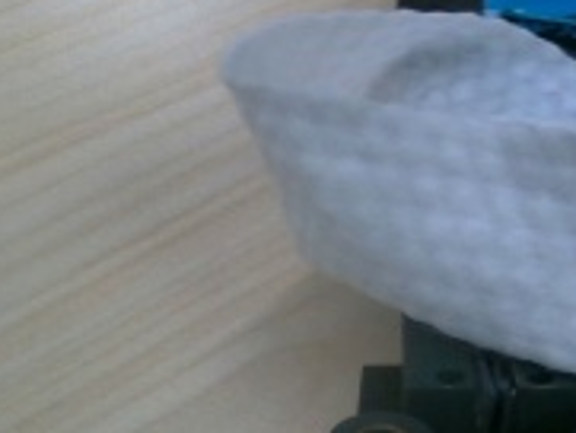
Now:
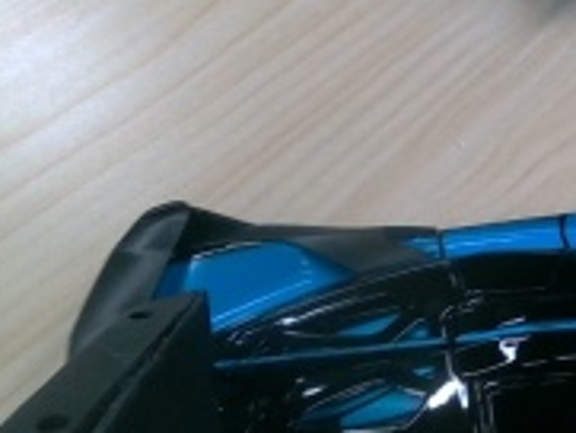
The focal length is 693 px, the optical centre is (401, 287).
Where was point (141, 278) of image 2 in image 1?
out of view
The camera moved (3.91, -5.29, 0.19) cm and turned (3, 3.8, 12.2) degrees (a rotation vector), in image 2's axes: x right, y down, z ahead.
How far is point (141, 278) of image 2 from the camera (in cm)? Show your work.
In image 1: out of view, so can't triangulate
Depth by eye ~ 10.2 cm
